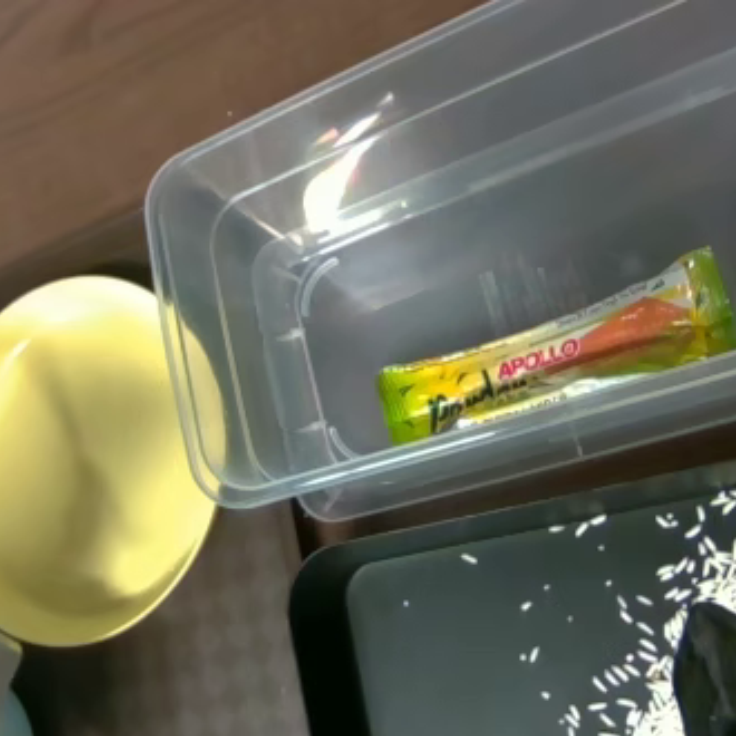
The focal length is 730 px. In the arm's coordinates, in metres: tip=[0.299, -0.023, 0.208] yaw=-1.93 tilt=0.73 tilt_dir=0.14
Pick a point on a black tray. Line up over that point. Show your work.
Black tray: at (438, 728)
Where the gripper would land: (521, 583)
Error right in the image ≈ -0.036 m
Error up in the image ≈ -0.058 m
Image right, in the arm's axes = (cos(yaw), sin(yaw)) = (cos(-1.93), sin(-1.93)) = (-0.352, -0.936)
Image up, in the arm's axes = (-sin(yaw), cos(yaw)) = (0.936, -0.352)
Move = error right * image right + error up * image up = -0.036 * (-0.352, -0.936) + (-0.058) * (0.936, -0.352) = (-0.042, 0.054) m
Target = tip + move = (0.299, -0.023) + (-0.042, 0.054) = (0.257, 0.031) m
Distance to move = sqrt((-0.042)^2 + 0.054^2) = 0.068 m
Lined up to begin with (within 0.02 m)? 0.068 >= 0.02, so no
